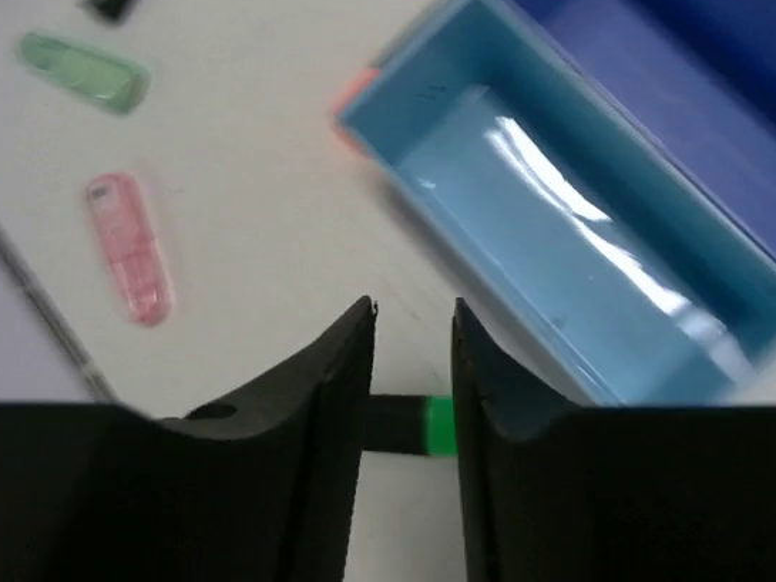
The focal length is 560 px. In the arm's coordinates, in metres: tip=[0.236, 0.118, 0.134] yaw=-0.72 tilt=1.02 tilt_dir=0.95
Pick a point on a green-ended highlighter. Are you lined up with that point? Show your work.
Green-ended highlighter: pixel (412, 424)
Spot straight below the gripper: (463, 314)
Gap right in the image ≈ -0.022 m
Gap up in the image ≈ -0.050 m
Image right, in the arm's axes = (cos(yaw), sin(yaw)) = (cos(-0.72), sin(-0.72)) = (0.752, -0.659)
Image up, in the arm's axes = (-sin(yaw), cos(yaw)) = (0.659, 0.752)
Move = gap right × image right + gap up × image up = -0.022 × (0.752, -0.659) + (-0.050) × (0.659, 0.752) = (-0.049, -0.023) m
Target = tip + move = (0.236, 0.118) + (-0.049, -0.023) = (0.187, 0.095) m
Length of the move = √((-0.049)² + (-0.023)²) = 0.054 m
Lined up (within 0.02 m)? 0.054 ≥ 0.02, so no
